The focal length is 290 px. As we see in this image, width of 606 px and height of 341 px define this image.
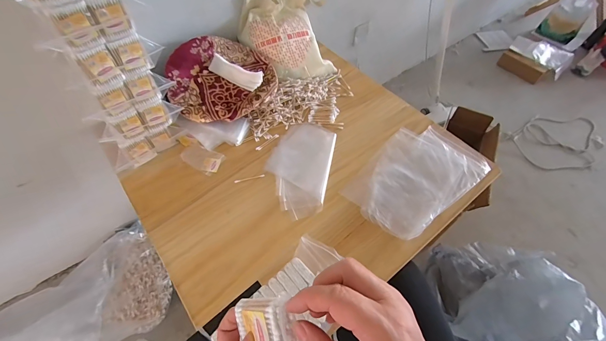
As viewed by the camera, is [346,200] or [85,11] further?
[346,200]

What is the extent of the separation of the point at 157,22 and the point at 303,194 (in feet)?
1.929

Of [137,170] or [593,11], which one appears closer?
[137,170]

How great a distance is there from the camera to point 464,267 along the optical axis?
0.966 metres

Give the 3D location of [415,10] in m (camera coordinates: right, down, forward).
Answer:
(0.495, -0.707, 1.284)

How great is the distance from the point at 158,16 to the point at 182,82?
0.615 ft

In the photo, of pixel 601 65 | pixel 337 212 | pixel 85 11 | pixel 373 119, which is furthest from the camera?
pixel 601 65

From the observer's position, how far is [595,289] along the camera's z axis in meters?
1.061

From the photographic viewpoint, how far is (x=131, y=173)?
71.3 centimetres

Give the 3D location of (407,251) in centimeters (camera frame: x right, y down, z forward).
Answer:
(21.7, 17.0, 60.8)

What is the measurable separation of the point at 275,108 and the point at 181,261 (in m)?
0.453

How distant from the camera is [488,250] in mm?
1049

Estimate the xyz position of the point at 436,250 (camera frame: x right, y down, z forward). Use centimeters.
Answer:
(48.7, 29.3, 106.3)

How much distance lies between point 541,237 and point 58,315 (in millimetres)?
1774

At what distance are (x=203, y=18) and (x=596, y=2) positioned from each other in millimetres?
2079

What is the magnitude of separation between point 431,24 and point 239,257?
1.281 meters

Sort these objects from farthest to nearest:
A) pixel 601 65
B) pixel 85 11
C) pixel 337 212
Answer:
pixel 601 65 > pixel 337 212 > pixel 85 11

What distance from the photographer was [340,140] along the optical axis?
79.1 cm

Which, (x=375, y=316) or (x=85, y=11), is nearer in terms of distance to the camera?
(x=375, y=316)

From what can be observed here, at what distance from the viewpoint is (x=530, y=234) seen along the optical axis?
1274 millimetres

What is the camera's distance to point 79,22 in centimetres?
47.1

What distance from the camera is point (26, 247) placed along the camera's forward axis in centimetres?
98.6

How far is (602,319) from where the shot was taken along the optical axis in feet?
2.866
